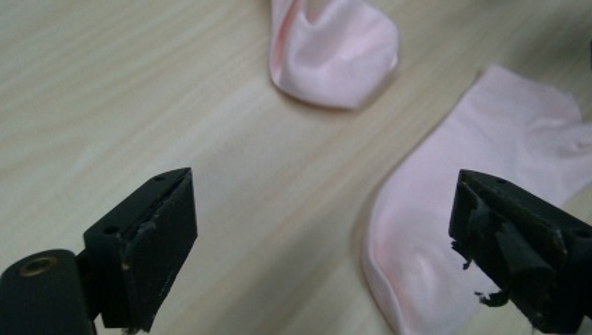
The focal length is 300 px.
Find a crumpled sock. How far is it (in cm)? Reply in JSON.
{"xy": [335, 48], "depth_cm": 18.4}
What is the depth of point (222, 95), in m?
0.178
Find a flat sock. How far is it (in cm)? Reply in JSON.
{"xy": [464, 138], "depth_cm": 17.6}
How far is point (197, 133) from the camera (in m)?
0.169
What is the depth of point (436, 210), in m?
0.161
